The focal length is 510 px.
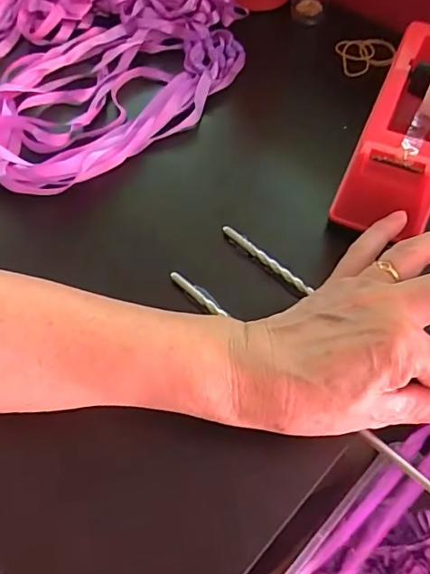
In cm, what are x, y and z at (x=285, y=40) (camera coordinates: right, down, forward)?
(7.1, -24.8, 50.2)

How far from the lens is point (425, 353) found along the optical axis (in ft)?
0.778

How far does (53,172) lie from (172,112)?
110mm

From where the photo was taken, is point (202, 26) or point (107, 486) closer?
point (107, 486)

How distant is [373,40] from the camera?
460 mm

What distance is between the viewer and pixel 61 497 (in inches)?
13.22

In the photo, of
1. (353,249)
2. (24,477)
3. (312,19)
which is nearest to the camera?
(353,249)

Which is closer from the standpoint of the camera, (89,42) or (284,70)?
(89,42)

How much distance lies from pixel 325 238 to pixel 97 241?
0.580 ft

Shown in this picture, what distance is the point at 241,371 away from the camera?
245 mm

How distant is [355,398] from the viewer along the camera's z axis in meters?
0.235

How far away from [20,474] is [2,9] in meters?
0.423

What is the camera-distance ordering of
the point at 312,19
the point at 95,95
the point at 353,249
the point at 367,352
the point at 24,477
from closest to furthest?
the point at 367,352
the point at 353,249
the point at 24,477
the point at 95,95
the point at 312,19

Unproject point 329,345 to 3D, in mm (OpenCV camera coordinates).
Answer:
(54, 28, 241)

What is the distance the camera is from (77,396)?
0.263 meters

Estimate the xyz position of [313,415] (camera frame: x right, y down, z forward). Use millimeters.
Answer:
(47, 60, 239)

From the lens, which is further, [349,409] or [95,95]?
[95,95]

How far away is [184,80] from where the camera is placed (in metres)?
0.425

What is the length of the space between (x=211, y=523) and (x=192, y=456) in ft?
0.220

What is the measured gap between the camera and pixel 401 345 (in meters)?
0.231

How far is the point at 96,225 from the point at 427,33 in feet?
0.911

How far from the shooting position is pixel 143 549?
0.352 m

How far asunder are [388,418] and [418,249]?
0.089 metres
